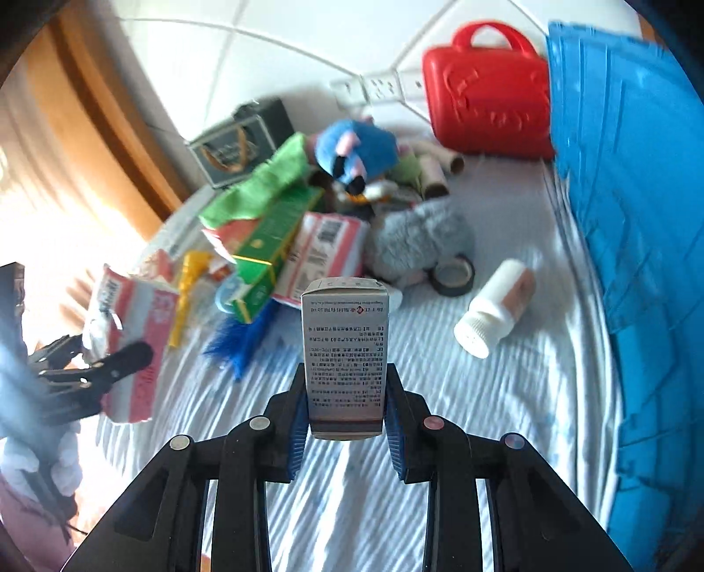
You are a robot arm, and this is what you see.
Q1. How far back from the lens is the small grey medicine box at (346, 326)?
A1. ~3.7 inches

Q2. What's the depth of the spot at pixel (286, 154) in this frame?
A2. ~14.0 inches

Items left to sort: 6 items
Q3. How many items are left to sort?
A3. There are 6 items left to sort.

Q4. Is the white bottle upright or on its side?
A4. Lying on its side

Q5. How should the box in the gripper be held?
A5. Grip it gently by its sides so the carton isn't crushed.

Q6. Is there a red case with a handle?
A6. Yes, there is a red case with a handle at the back.

